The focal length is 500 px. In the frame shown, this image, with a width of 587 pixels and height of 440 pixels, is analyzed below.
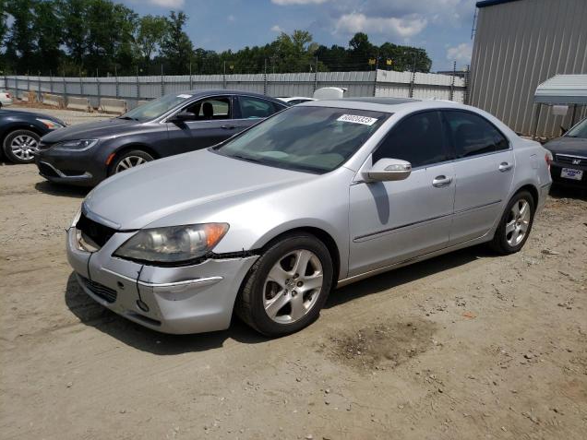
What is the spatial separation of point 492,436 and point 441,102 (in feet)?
9.51

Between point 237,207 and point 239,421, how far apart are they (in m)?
1.22

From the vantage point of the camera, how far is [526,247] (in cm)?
548

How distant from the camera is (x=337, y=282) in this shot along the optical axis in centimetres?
363

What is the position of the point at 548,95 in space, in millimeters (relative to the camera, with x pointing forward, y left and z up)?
(13794, -7010, 3424)

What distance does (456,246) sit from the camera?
448 cm

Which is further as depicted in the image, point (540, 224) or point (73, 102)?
point (73, 102)

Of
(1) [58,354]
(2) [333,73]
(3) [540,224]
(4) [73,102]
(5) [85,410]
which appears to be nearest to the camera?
(5) [85,410]

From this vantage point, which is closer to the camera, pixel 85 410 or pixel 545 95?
pixel 85 410

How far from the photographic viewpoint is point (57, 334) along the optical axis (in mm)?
3292

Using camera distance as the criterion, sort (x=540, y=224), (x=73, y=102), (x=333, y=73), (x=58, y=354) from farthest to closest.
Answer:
(x=73, y=102), (x=333, y=73), (x=540, y=224), (x=58, y=354)

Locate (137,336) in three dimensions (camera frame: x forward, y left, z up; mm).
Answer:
(3294, 1020, -762)

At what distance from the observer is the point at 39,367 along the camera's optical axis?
2923 millimetres

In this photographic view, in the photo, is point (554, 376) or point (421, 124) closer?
point (554, 376)

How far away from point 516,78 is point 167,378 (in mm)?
18869

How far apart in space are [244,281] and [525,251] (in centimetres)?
360

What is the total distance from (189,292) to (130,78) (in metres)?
32.5

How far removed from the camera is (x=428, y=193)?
3.96 m

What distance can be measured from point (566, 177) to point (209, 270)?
7329 millimetres

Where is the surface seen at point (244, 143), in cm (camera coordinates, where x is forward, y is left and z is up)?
(439, 43, 67)

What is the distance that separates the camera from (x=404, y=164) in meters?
3.55

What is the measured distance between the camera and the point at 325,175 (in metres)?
3.47

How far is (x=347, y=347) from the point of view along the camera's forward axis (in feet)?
10.7
